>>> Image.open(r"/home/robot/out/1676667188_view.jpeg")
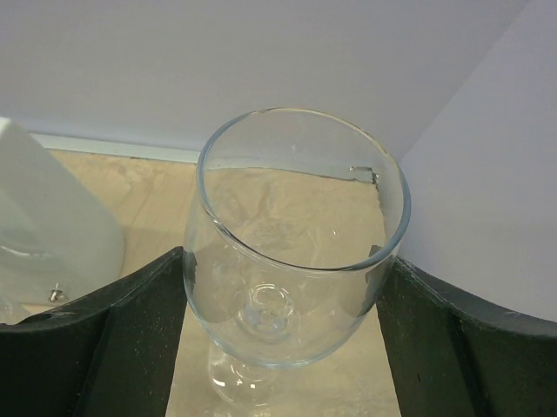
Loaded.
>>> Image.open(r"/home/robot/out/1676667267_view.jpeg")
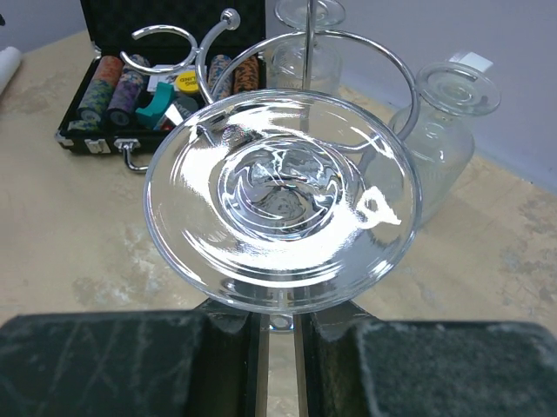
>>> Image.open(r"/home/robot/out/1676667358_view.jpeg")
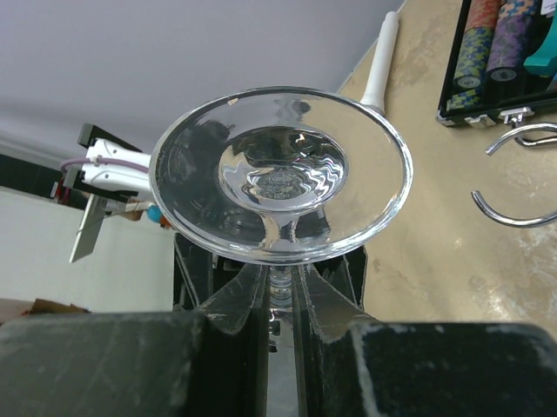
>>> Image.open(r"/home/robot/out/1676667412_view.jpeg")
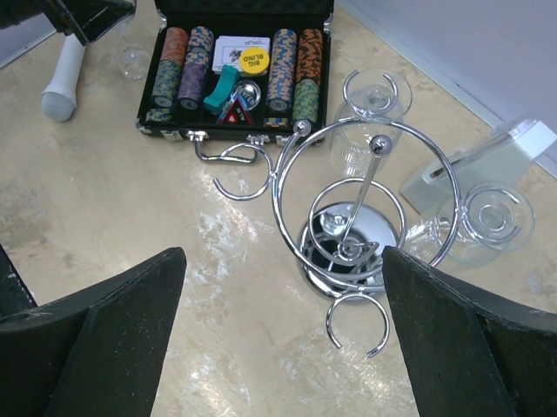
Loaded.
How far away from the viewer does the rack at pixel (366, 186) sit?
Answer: Somewhere near 26.6 centimeters.
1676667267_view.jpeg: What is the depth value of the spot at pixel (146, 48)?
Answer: I'd say 59.7 centimeters.
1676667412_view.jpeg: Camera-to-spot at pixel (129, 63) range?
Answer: Roughly 61.4 centimeters.
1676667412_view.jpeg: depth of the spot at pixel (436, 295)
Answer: The depth is 9.5 centimeters.
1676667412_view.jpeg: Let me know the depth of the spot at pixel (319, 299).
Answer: That's 47.6 centimeters.
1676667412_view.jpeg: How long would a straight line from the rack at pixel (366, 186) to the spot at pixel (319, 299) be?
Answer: Close to 25.3 centimeters.
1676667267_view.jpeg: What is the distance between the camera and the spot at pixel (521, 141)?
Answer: That's 51.0 centimeters.
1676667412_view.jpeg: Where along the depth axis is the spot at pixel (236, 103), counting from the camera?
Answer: Roughly 54.8 centimeters.
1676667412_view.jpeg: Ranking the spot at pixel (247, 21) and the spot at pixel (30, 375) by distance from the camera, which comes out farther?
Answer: The spot at pixel (247, 21) is farther.
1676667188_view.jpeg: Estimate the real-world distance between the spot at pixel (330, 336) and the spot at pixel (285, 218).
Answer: Close to 6.5 centimeters.
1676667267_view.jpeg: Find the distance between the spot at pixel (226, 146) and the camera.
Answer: That's 9.8 centimeters.
